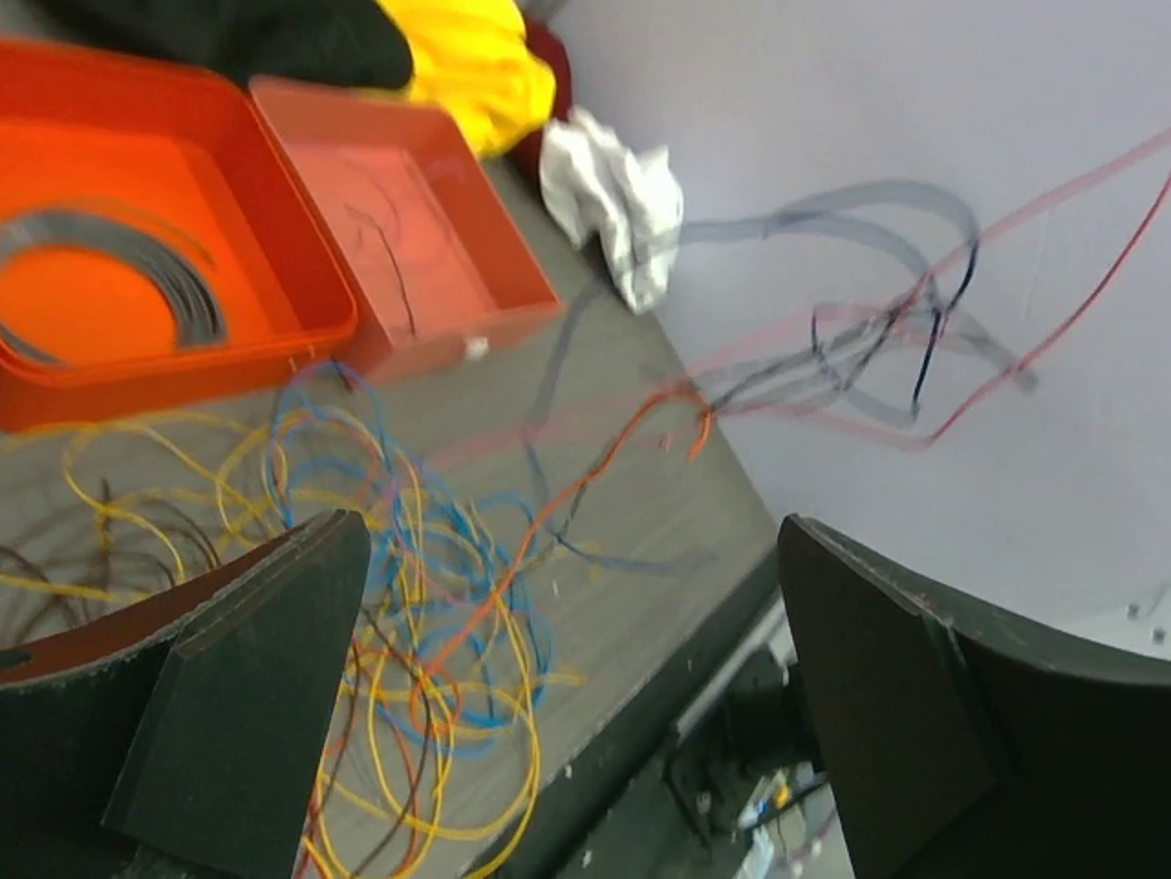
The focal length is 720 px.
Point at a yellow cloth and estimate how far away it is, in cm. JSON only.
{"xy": [478, 72], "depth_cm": 66.9}
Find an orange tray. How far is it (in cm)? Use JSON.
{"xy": [452, 284], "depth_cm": 58.9}
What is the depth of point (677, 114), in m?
0.802
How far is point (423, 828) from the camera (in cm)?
37.7
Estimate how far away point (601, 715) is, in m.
0.501
